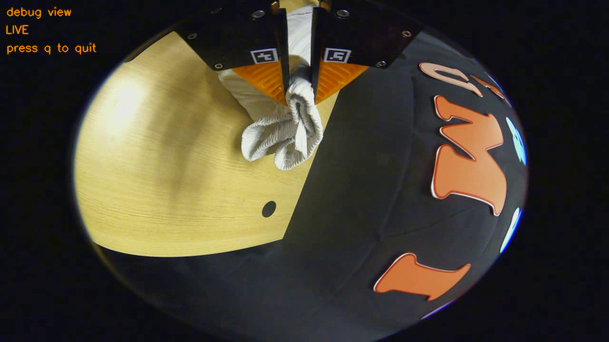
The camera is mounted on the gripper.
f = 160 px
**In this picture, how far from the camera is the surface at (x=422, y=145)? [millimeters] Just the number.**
313

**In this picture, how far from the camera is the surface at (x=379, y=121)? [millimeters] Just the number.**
421

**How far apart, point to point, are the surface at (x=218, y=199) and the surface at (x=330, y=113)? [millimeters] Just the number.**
510

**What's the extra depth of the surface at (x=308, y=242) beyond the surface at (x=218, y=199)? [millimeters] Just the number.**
169

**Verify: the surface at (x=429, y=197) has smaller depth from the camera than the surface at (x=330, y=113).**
yes

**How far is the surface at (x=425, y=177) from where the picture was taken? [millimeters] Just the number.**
288

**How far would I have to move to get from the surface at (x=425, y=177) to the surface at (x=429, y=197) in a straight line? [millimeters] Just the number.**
57

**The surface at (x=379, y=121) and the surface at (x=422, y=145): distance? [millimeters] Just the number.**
169

